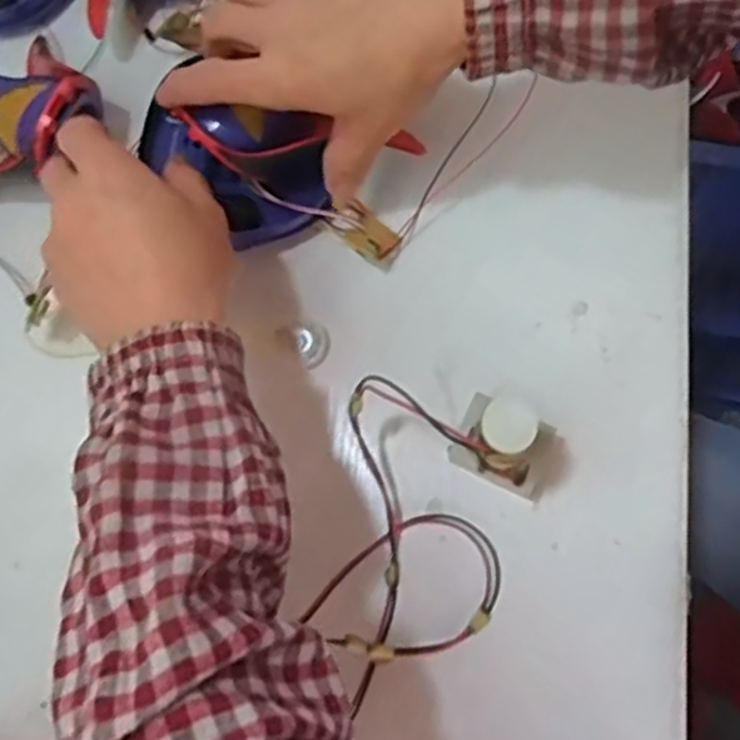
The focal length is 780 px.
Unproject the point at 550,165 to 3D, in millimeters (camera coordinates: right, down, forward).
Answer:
(98, -112, 407)

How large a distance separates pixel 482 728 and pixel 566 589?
0.067m

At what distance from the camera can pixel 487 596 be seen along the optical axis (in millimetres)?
376

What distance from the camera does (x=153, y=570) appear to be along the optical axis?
0.787ft

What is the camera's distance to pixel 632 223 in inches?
15.71

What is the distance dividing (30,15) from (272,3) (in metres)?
0.218

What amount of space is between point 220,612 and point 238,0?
0.259 meters

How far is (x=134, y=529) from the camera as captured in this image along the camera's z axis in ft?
0.839

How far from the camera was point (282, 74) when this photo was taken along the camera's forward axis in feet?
1.036

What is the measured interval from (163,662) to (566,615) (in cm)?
20.5

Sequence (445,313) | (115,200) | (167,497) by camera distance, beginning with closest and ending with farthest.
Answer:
(167,497) → (115,200) → (445,313)

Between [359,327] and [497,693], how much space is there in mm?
178

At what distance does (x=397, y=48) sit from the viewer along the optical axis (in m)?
0.294

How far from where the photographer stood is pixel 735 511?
0.578 metres

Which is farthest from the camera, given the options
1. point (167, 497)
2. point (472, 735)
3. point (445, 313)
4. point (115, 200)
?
point (445, 313)

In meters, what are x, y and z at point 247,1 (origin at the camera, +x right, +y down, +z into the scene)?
(-0.056, -0.169, 0.341)

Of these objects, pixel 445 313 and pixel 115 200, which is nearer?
pixel 115 200

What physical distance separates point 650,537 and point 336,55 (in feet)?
0.842

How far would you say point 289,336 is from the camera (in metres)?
0.408

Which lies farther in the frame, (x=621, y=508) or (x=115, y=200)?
(x=621, y=508)

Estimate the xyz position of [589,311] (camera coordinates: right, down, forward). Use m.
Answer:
(0.113, -0.032, 0.395)

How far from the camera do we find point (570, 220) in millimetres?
404
